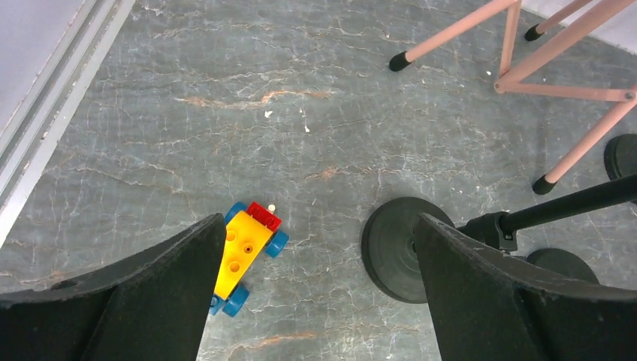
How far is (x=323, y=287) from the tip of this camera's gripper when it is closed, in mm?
201

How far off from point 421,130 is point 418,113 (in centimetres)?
2.4

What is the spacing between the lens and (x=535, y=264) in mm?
377

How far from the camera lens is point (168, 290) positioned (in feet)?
0.31

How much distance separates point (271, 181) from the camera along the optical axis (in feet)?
1.14

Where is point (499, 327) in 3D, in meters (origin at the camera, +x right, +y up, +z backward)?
(0.043, -0.035, -0.078)

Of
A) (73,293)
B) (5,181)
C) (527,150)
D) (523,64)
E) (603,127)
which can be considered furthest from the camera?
(527,150)

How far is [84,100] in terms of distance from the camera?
0.33 m

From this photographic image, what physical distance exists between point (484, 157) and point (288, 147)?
254mm

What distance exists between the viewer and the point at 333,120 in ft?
1.26

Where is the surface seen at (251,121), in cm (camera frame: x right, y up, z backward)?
(-8.1, 6.7, -36.2)

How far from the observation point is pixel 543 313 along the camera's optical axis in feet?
0.20

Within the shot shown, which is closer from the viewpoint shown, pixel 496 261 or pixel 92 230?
pixel 496 261

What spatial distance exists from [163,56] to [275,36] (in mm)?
132

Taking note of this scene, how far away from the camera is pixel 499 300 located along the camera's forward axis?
0.254 ft

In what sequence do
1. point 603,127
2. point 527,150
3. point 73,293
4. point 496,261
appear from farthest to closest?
point 527,150 > point 603,127 > point 496,261 > point 73,293

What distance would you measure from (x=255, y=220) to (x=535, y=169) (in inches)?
15.11

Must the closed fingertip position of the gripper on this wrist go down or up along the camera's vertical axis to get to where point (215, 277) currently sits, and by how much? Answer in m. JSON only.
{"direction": "down", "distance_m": 0.021}

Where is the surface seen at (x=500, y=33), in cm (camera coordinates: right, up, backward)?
(27.0, 22.6, -49.1)

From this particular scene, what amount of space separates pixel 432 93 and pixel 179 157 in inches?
12.67

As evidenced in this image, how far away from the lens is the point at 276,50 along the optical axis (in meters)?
0.40

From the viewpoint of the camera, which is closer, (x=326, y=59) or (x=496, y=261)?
(x=496, y=261)

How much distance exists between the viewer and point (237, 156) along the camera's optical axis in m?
0.35

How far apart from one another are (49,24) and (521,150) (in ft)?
1.93

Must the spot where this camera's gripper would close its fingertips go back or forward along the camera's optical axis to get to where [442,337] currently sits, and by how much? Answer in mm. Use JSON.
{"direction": "back", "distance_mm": 34}

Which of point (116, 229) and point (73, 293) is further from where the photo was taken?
point (116, 229)

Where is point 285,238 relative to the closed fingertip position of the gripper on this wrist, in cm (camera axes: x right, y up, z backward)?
(-3.5, -3.7, -16.8)
